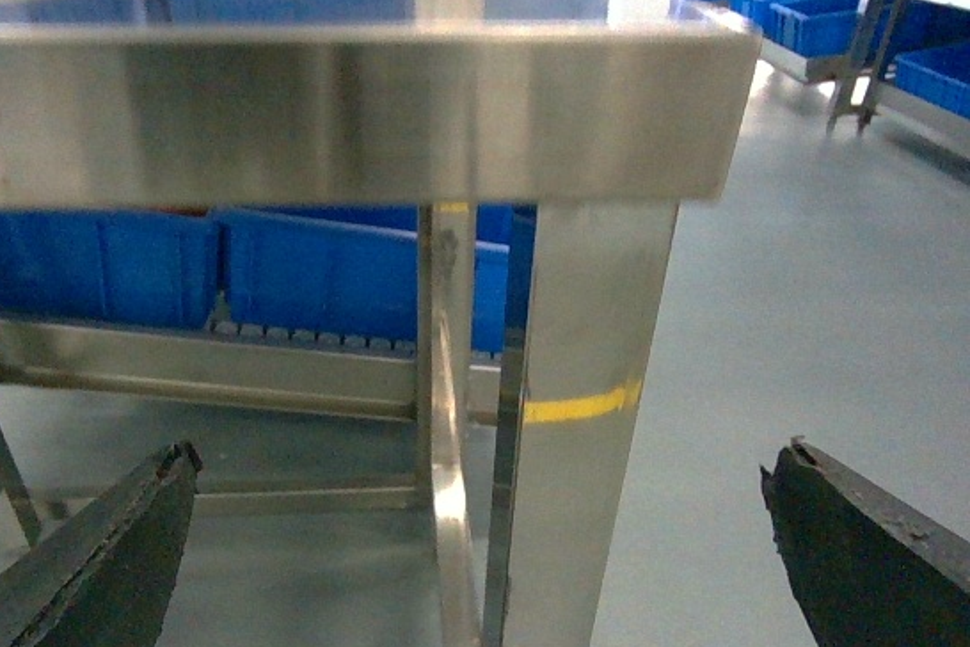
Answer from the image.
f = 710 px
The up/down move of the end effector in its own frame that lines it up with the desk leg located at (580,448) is 8.7 centimetres down.
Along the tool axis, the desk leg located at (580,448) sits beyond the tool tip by 10.2 centimetres.
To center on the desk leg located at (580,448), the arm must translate right.
